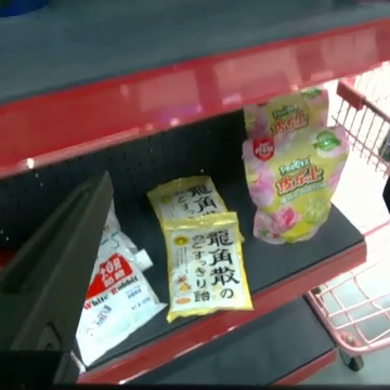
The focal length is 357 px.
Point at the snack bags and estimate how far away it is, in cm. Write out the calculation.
Location: (207, 265)
Edge pixels: (168, 270), (241, 259)
Size in the image = √((241 − 168)² + (270 − 259)²) = 74 px
Real size ≈ 12.2 cm
Depth = focal length × real size / size in the image = 357 × 12.2 / 74 = 58.9 cm
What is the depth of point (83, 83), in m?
0.222
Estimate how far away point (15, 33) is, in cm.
28.3
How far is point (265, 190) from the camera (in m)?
0.569
